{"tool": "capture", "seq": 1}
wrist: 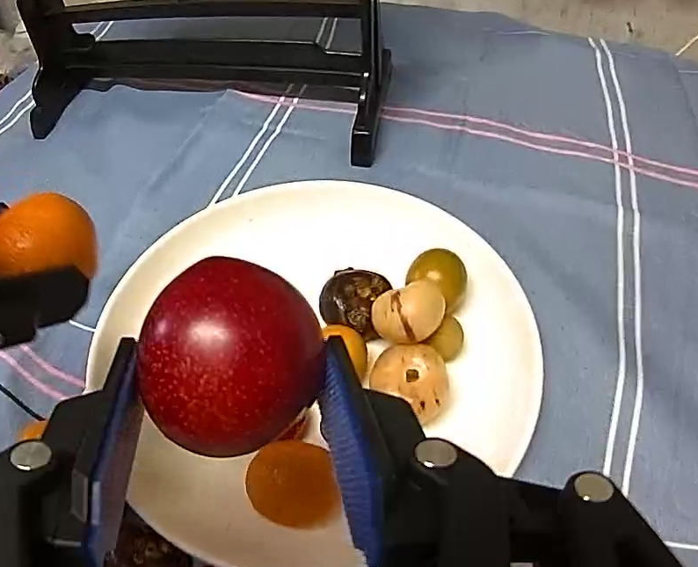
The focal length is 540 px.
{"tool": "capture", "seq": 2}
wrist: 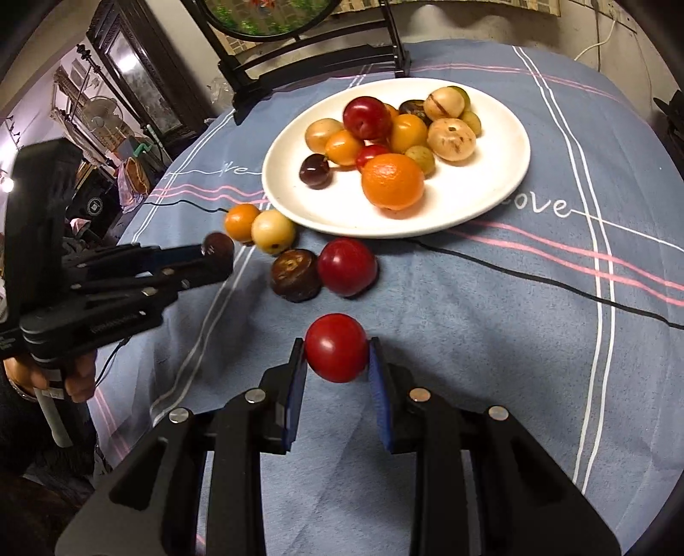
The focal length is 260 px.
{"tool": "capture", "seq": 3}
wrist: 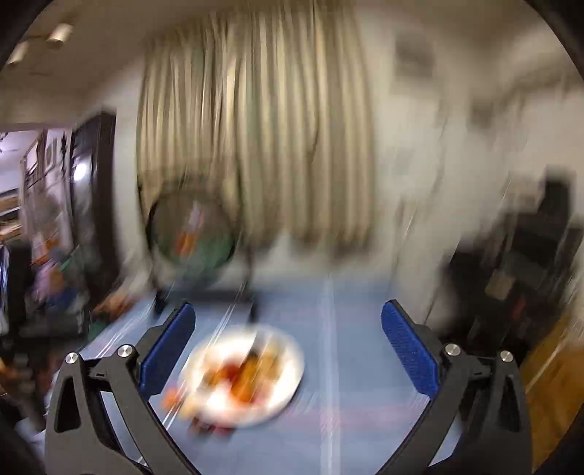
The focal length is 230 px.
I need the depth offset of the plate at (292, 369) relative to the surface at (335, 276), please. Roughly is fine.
around -88 cm
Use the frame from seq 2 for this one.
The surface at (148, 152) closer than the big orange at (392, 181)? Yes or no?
no
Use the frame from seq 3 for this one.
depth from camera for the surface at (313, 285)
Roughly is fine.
around 79 cm
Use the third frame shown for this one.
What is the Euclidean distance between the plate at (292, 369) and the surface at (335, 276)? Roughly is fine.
around 92 cm
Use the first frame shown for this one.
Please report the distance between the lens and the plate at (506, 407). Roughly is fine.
around 28 cm
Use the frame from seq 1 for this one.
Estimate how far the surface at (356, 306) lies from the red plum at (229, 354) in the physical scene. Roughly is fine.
around 21 cm
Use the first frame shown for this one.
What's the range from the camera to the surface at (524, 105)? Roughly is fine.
around 44 cm
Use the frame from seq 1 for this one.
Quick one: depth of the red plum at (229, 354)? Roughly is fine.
around 10 cm
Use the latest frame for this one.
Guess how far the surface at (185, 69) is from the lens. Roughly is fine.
around 99 cm
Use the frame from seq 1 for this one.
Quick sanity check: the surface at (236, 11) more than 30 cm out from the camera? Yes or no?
yes
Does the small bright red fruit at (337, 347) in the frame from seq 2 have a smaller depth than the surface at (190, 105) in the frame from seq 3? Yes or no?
yes
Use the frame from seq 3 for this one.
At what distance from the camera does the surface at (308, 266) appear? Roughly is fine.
around 130 cm
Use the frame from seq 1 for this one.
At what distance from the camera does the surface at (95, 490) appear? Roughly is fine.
around 7 cm
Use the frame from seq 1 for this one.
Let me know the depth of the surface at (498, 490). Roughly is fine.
around 7 cm
